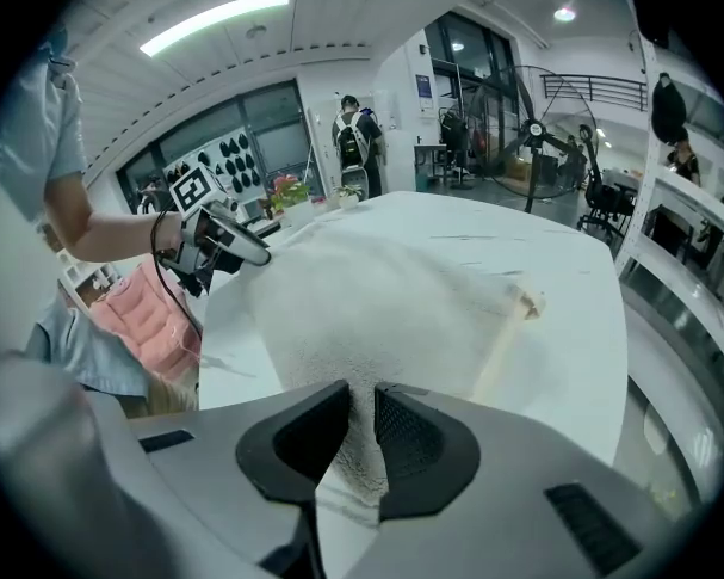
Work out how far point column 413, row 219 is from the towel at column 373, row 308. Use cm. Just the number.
29.5
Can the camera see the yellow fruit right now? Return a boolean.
False
